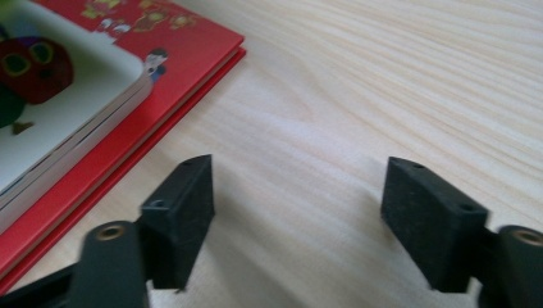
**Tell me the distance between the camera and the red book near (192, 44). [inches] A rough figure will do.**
About 5 inches

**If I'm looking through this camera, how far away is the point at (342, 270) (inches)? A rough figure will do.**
About 4 inches

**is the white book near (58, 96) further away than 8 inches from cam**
No

